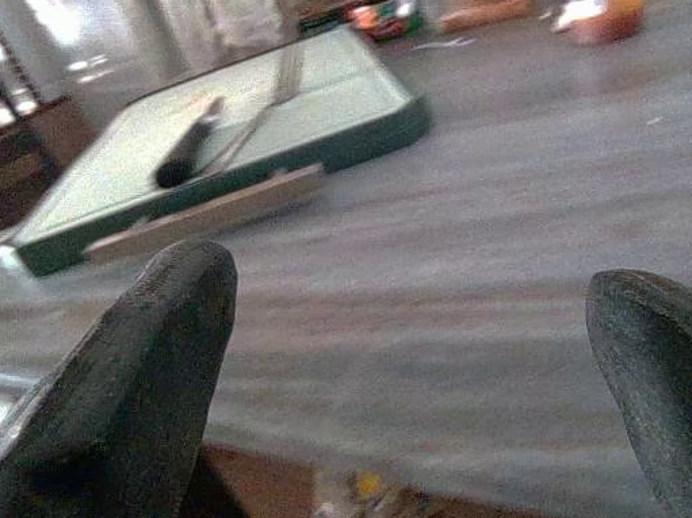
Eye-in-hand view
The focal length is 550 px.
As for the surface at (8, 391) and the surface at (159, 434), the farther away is the surface at (8, 391).
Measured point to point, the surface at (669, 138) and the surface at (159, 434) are 26cm apart.
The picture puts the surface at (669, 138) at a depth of 25cm.
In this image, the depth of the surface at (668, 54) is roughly 33cm.
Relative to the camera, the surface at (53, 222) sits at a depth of 37cm.
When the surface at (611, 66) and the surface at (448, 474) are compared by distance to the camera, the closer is the surface at (448, 474).
